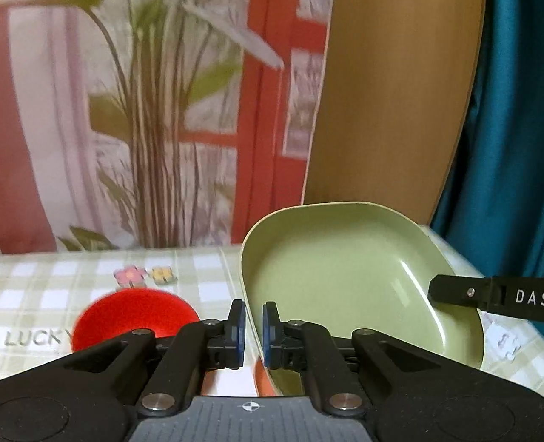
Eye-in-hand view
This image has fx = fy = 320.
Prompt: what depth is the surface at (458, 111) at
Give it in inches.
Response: 19 in

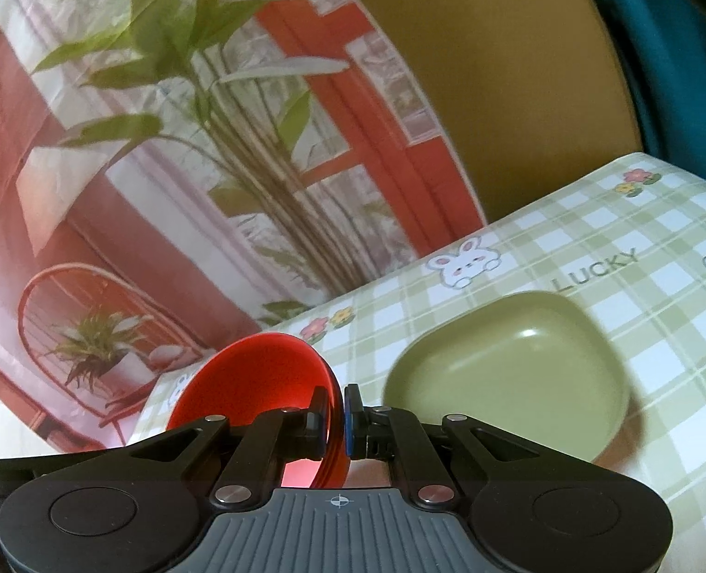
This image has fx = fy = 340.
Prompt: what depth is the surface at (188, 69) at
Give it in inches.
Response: 13 in

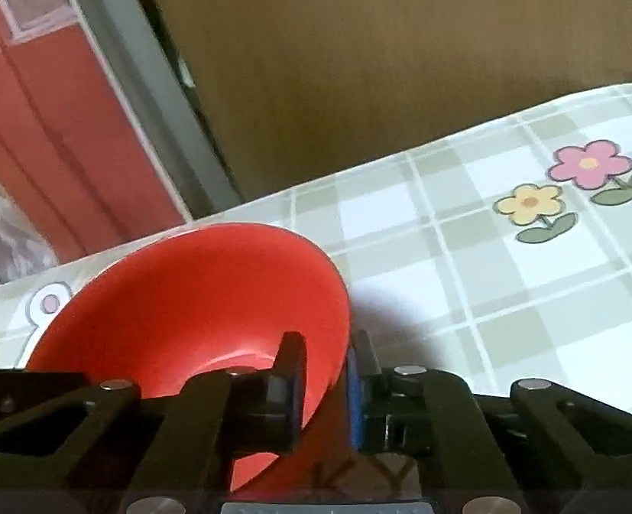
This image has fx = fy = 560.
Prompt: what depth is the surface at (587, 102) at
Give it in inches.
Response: 11 in

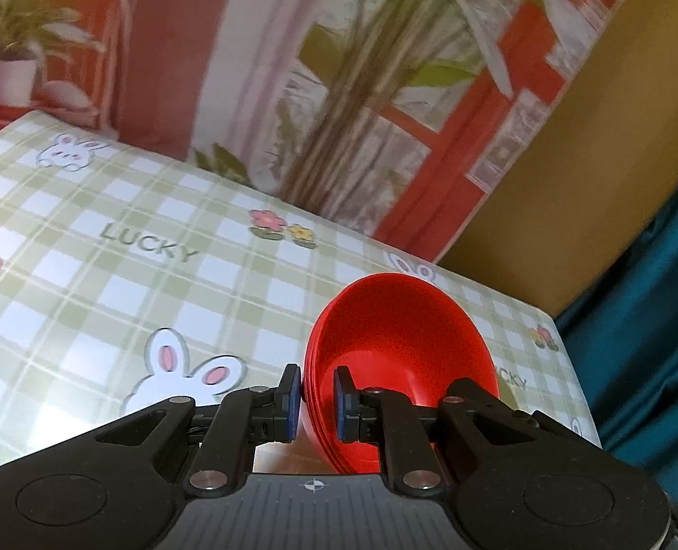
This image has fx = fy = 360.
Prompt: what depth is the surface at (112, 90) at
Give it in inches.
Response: 14 in

